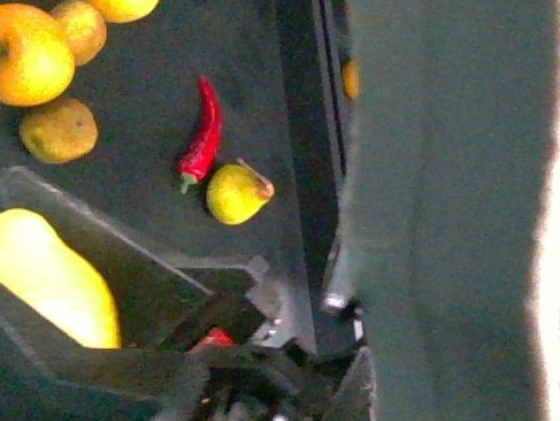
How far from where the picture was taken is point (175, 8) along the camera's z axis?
790 millimetres

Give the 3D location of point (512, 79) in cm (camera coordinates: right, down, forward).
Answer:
(1.6, -0.9, 4.3)

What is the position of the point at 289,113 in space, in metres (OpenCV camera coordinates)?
(0.017, -0.146, 0.985)

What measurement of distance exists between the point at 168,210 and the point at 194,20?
0.26 meters

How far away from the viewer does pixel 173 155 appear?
741 millimetres

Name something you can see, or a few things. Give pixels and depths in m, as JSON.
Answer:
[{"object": "small yellow-green pear", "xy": [236, 189], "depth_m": 0.757}, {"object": "red chilli", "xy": [205, 137], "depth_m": 0.759}]

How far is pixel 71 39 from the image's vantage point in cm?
59.2

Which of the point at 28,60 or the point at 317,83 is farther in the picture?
the point at 317,83

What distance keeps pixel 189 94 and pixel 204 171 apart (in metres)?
0.11

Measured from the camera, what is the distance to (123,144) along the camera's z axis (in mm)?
674

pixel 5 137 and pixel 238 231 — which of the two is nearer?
pixel 5 137

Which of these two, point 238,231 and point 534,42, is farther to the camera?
point 238,231

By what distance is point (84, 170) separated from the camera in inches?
24.64

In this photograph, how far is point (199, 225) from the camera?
760 millimetres

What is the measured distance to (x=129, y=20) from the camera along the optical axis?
65.8 cm

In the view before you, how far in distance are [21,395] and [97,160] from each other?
56.5 centimetres

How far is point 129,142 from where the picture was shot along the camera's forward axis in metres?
0.68
